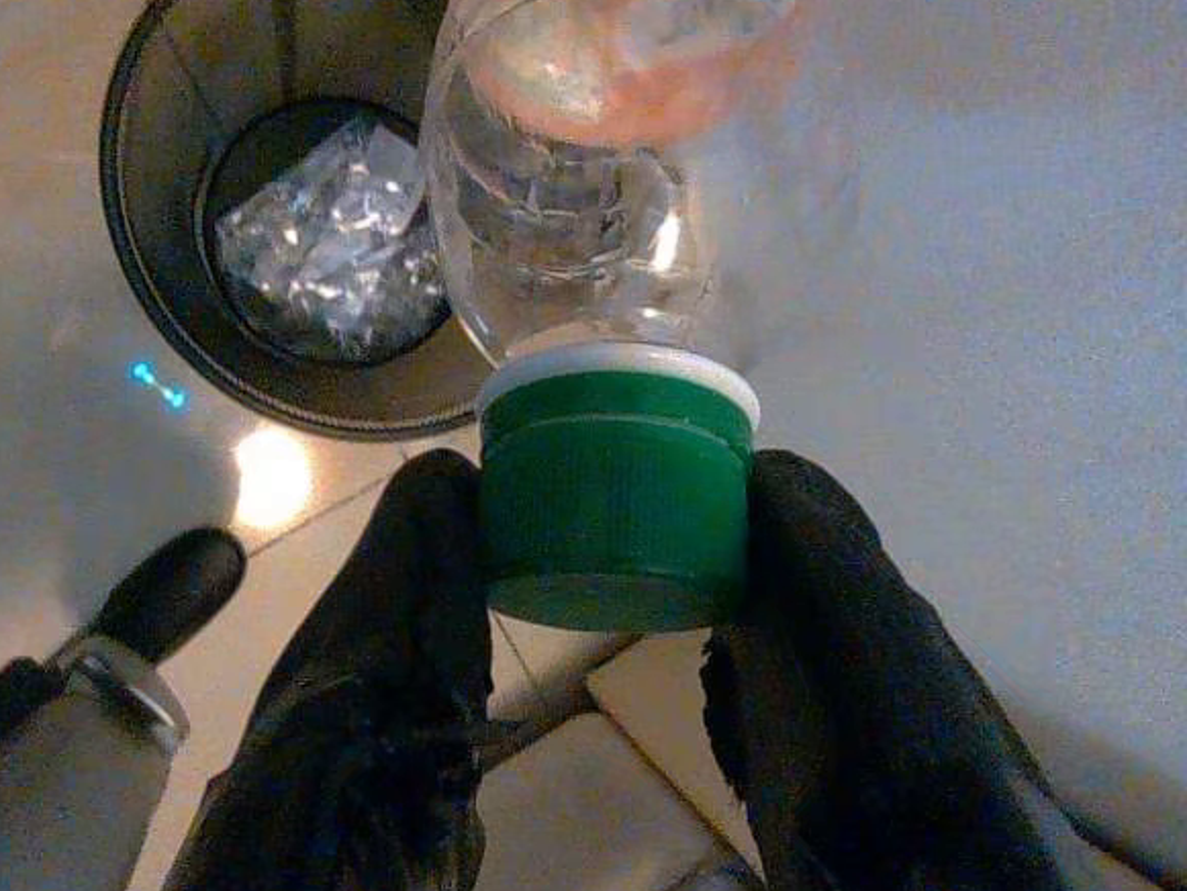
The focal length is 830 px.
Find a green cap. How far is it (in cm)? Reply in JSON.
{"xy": [611, 489], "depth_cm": 7.9}
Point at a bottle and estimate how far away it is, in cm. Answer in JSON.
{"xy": [640, 166], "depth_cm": 12.2}
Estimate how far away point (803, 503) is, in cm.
8.1
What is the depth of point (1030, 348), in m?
0.28
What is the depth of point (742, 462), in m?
0.09
